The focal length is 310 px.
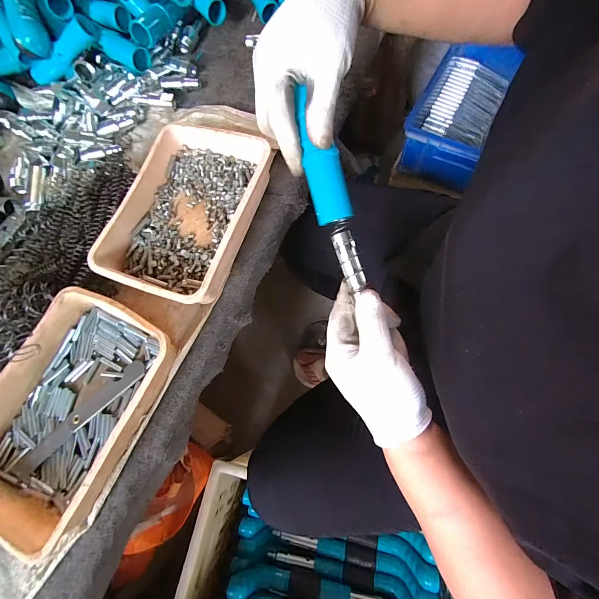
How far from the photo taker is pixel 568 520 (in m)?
0.157

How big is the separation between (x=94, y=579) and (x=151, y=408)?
0.507 ft

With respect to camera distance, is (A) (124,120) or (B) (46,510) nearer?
(B) (46,510)

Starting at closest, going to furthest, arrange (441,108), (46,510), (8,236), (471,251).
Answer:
(471,251) → (46,510) → (8,236) → (441,108)

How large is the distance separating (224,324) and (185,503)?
16.37 inches

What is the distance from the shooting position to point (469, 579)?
22.2cm

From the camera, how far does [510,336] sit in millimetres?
200

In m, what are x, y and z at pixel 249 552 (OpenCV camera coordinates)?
(-0.105, 0.530, 0.645)

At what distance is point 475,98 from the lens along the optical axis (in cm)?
70.4

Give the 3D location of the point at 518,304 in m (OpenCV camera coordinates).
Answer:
(0.141, 0.003, 0.199)

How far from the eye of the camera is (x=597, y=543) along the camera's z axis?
146 millimetres

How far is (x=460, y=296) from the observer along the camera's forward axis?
23.4cm

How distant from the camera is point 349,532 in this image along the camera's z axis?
1.339ft

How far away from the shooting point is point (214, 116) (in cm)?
39.8

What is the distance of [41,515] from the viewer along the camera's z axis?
0.279 meters

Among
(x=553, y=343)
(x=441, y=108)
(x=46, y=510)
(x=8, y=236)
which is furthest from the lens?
(x=441, y=108)

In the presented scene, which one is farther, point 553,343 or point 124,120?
point 124,120

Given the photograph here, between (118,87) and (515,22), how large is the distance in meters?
0.476

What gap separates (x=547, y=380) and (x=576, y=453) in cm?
3.8

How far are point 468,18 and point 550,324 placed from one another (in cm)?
26.3

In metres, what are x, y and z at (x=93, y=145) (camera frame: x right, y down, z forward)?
(-0.271, -0.202, 0.404)

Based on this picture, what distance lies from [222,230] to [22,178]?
29.5 centimetres

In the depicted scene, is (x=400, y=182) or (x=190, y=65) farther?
(x=400, y=182)
